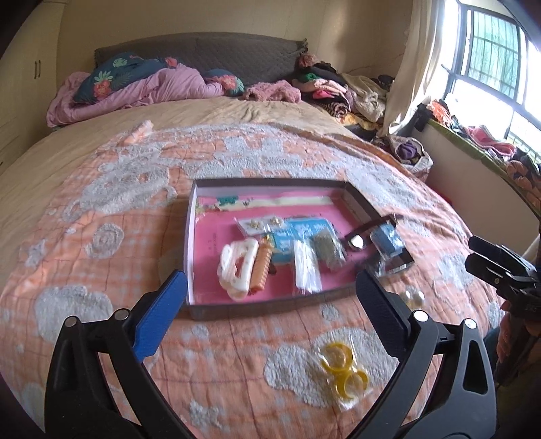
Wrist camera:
Q1. What is the distance between the camera and point (413, 120)?
A1. around 145.3 cm

Q2. which is nearer, point (327, 57) or point (326, 244)
A2. point (326, 244)

Q3. Tell me the distance from the viewpoint to point (267, 269).
A3. around 24.3 cm

